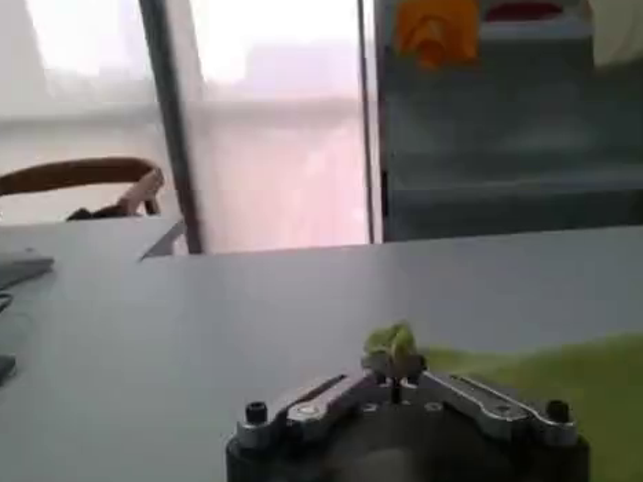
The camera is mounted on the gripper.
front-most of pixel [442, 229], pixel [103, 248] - Pixel [103, 248]
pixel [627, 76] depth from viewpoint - 4.3 ft
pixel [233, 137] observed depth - 5.5 ft
